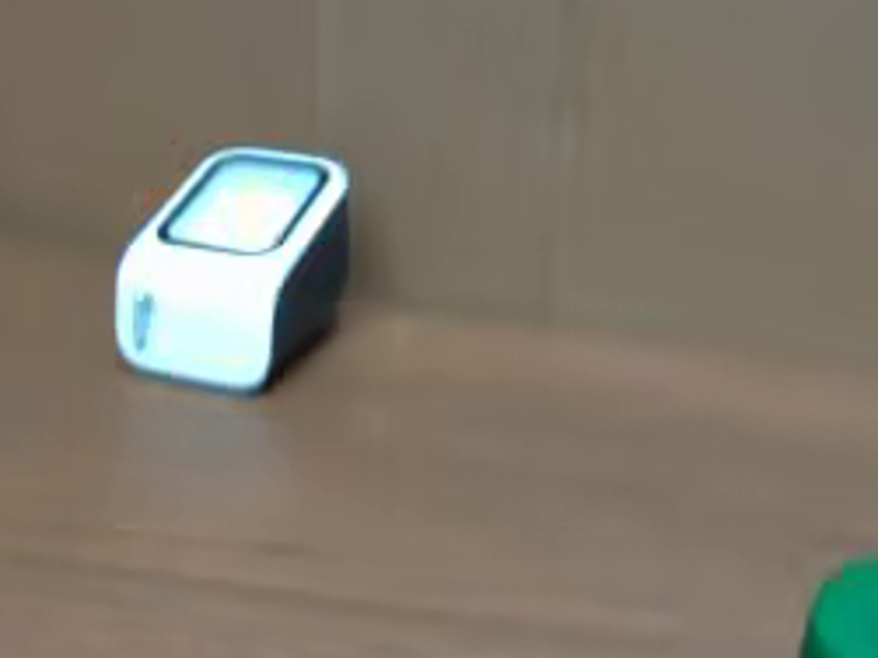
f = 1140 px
Suppose the planner mirrors the frame horizontally. Which side, left or right, holds the scanner? Format: JSON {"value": "right"}
Of the two upright gridlines in a rule-of-thirds overlay, which one, right or left, is more distant from the scanner? Format: JSON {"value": "right"}
